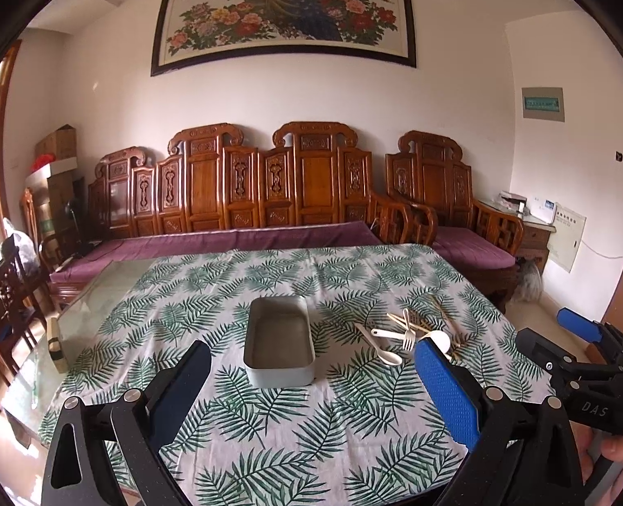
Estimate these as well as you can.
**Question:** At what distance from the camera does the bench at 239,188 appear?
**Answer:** About 147 centimetres from the camera.

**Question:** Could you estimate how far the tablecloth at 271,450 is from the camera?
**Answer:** 28 centimetres, roughly.

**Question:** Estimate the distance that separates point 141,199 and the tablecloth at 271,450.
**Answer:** I'd say 173 centimetres.

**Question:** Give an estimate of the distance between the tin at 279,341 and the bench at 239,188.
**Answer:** Estimated: 120 centimetres.

